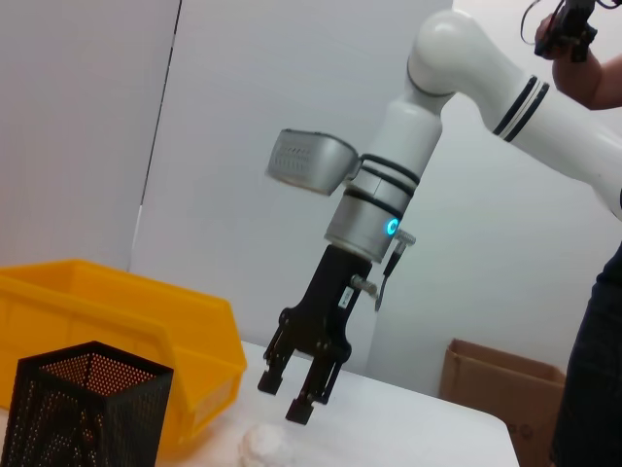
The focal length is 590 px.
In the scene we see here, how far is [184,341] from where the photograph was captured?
61.4cm

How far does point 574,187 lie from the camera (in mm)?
2573

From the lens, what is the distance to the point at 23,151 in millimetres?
651

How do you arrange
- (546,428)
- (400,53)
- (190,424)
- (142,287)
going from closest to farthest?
(190,424) → (142,287) → (400,53) → (546,428)

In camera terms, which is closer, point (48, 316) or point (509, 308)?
point (48, 316)

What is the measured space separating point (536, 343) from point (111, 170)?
7.476 ft

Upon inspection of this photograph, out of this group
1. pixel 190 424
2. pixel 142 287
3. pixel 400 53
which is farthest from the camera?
pixel 400 53

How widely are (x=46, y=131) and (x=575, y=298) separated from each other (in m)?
2.446

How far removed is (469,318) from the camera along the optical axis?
2653mm

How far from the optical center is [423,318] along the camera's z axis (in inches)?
105.54

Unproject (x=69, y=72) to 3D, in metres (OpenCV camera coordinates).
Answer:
(-0.275, -0.192, 0.700)

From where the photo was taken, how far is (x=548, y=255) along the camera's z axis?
2602 millimetres

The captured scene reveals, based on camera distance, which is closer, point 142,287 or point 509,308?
point 142,287

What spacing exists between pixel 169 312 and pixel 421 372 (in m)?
2.247

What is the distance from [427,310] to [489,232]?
445 mm

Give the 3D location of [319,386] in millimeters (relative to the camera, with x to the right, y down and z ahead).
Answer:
(13, 138, 543)

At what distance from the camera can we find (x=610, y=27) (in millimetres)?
2507

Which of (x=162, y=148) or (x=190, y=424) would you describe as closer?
(x=190, y=424)

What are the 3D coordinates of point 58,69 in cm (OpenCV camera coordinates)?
(-27.9, -19.0, 67.9)

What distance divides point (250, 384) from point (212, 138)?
39.5 centimetres

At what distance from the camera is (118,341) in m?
0.491

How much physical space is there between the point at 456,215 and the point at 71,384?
95.68 inches

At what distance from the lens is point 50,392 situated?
0.365 metres
